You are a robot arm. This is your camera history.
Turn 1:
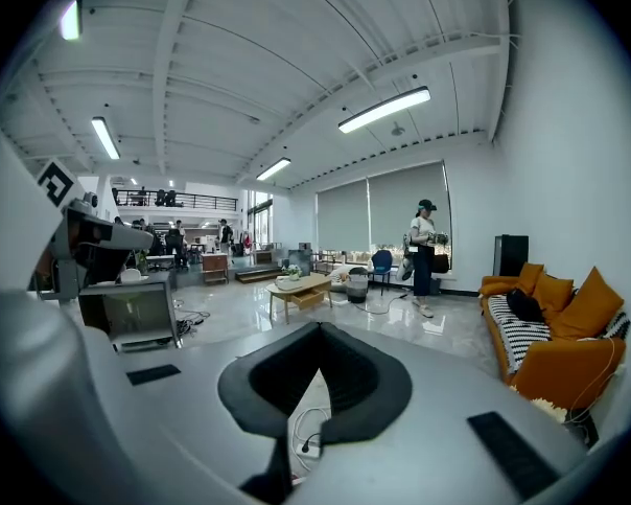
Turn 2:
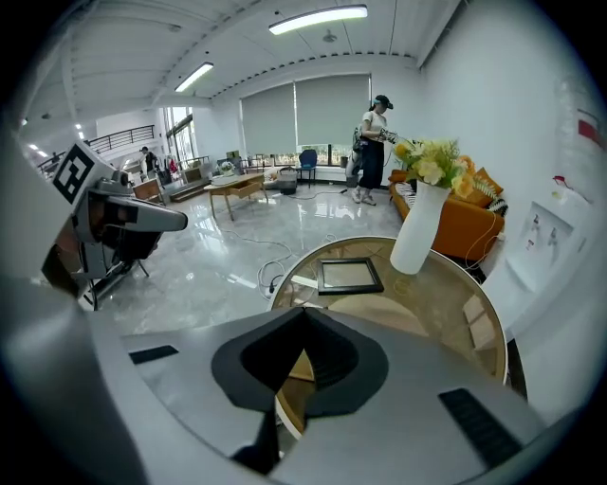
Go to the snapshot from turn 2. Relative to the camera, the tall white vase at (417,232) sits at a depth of 0.30m.
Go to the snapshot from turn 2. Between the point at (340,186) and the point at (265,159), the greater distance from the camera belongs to the point at (265,159).
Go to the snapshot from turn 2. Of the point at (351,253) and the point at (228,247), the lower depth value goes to the point at (351,253).
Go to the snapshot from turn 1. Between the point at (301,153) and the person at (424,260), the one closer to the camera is the person at (424,260).
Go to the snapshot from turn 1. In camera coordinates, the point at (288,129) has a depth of 2.06m.
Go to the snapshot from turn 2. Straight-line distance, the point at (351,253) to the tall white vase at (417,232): 0.20m.
